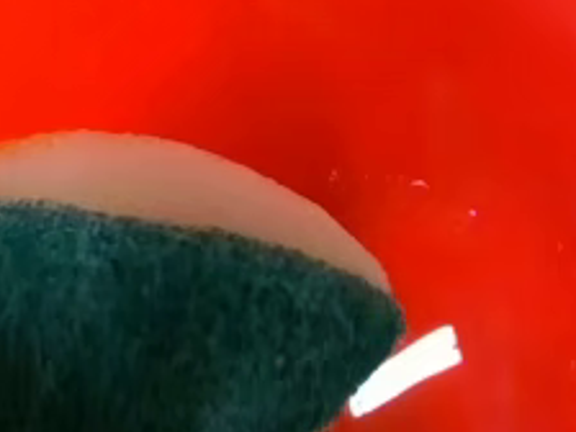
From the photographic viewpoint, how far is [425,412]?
8.68 inches

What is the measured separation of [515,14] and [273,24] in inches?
2.46

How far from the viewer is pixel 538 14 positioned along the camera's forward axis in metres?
0.219

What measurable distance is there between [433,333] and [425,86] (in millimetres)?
60

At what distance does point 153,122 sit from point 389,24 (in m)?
0.060

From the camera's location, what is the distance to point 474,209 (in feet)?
0.718

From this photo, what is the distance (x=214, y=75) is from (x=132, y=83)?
0.061ft

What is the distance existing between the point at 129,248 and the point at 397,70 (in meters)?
0.144

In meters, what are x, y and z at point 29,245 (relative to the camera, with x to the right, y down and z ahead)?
(-0.021, 0.002, 0.066)

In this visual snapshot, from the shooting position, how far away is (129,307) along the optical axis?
2.65 inches

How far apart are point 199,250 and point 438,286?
15.3cm

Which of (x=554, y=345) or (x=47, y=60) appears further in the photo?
(x=554, y=345)

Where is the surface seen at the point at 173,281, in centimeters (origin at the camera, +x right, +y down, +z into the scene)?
(-1.0, 0.5, 6.9)

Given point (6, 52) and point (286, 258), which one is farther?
point (6, 52)

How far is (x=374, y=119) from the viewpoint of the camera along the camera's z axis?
0.202 m

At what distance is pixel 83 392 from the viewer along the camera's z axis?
66 millimetres

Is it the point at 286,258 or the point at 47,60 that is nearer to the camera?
the point at 286,258

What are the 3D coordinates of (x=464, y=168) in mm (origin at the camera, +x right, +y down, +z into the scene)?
(40, -11, 215)

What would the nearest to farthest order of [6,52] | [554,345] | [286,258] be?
[286,258] < [6,52] < [554,345]

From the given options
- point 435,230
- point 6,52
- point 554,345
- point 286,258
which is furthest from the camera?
point 554,345

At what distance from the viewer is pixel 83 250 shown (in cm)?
6.7

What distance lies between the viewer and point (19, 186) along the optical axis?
0.235ft

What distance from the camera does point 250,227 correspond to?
0.076m
